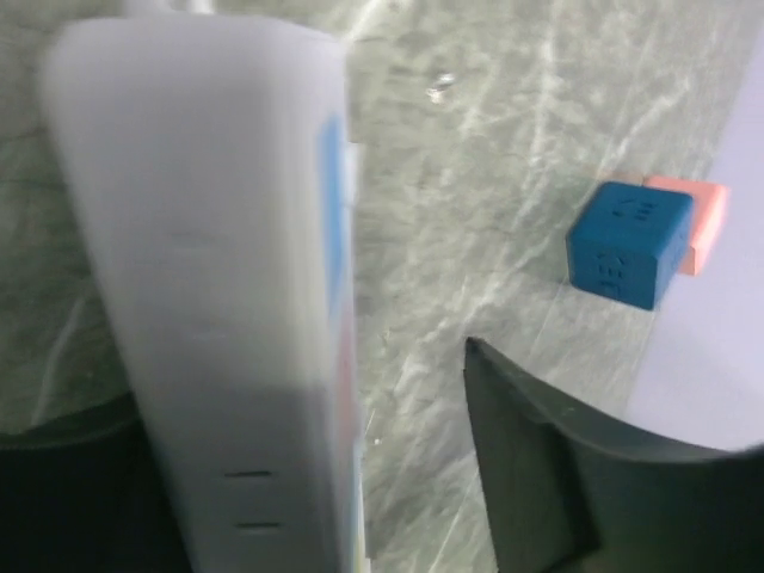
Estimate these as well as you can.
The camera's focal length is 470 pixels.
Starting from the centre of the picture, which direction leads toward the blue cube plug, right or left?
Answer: Right.
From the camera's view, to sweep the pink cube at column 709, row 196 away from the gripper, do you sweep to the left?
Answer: No.
